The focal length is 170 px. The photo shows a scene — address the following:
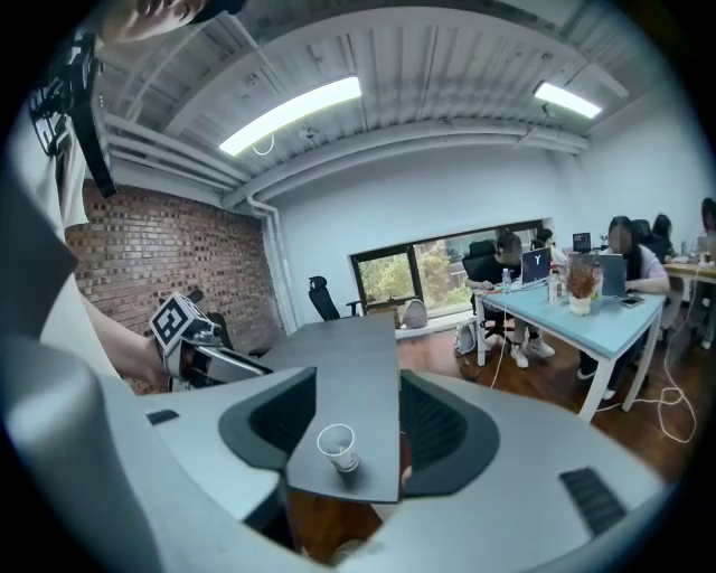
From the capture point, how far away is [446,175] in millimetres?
2014

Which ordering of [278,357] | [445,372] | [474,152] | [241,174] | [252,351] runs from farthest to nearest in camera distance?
[474,152]
[241,174]
[445,372]
[252,351]
[278,357]

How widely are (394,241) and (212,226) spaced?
2.356m

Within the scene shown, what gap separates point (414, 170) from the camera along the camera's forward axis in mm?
2069

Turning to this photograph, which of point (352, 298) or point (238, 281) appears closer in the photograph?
point (238, 281)

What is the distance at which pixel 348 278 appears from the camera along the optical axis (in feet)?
7.978

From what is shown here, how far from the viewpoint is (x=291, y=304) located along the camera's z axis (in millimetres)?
2371

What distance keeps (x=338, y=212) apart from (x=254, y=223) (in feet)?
4.493

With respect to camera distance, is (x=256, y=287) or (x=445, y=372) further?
(x=256, y=287)

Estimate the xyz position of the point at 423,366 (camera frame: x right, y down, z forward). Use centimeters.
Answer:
(67.1, 85.6, 159.2)

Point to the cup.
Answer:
(337,448)

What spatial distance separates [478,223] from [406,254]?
3.821 ft

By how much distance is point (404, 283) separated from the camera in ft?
8.185

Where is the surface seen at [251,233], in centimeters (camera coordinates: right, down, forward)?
(-163.3, -77.3, 225.6)

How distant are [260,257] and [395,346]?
8.086 feet

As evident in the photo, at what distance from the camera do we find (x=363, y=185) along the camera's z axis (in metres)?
2.196

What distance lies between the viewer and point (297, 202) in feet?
7.733

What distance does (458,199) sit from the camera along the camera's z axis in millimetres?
2053
